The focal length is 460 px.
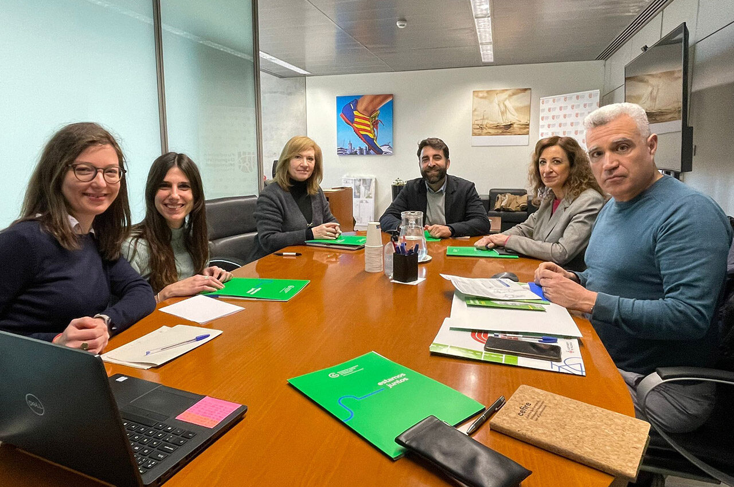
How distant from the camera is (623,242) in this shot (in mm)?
1511

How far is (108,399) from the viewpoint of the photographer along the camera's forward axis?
57 centimetres

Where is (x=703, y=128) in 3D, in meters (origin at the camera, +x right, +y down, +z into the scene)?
(2.51, -0.86, 3.44)

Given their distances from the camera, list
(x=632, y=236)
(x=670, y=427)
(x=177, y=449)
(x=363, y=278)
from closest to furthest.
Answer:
(x=177, y=449) → (x=670, y=427) → (x=632, y=236) → (x=363, y=278)

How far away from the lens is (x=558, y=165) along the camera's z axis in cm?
238

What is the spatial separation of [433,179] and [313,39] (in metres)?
3.29

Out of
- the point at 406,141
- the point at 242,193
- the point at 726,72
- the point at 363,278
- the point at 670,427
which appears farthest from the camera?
the point at 406,141

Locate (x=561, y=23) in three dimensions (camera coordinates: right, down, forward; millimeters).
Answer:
(2050, -2323, 4875)

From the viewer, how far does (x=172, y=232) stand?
206cm

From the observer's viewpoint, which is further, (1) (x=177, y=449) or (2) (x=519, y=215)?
(2) (x=519, y=215)

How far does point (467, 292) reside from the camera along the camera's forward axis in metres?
1.46

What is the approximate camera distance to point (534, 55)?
21.1 feet

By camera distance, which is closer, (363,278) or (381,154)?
(363,278)

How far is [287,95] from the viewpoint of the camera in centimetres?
795

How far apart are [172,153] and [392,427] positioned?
171 centimetres

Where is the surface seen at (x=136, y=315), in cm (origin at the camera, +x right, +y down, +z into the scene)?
(-68, 22, 137)

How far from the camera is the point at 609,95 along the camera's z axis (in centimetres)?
638

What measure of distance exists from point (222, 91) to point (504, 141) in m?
4.73

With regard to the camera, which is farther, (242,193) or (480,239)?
(242,193)

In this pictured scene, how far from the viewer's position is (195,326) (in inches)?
50.6

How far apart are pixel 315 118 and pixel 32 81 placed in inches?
232

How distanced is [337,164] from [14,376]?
7.60 metres

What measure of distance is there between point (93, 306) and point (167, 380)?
62 cm
